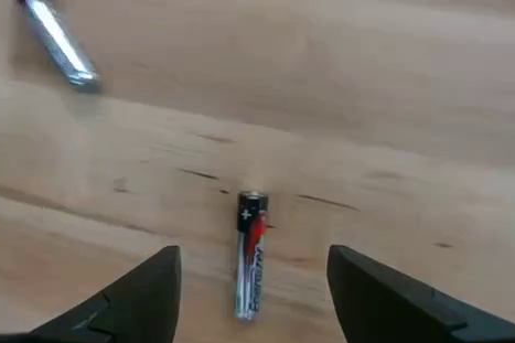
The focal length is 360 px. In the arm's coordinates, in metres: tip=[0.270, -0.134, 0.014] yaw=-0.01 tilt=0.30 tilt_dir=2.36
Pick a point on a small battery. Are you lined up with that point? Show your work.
Small battery: at (253, 214)
Spot straight below the gripper: (270, 236)
Error right in the picture ≈ -0.006 m
Error up in the picture ≈ 0.009 m
Picture right, in the arm's axes = (cos(yaw), sin(yaw)) = (cos(-0.01), sin(-0.01)) = (1.000, -0.010)
Picture up, in the arm's axes = (-sin(yaw), cos(yaw)) = (0.010, 1.000)
Move = error right × picture right + error up × picture up = -0.006 × (1.000, -0.010) + 0.009 × (0.010, 1.000) = (-0.006, 0.009) m
Target = tip + move = (0.270, -0.134) + (-0.006, 0.009) = (0.264, -0.125) m
Distance to move = √((-0.006)² + 0.009²) = 0.011 m
Lined up (within 0.02 m)? 0.011 < 0.02, so yes
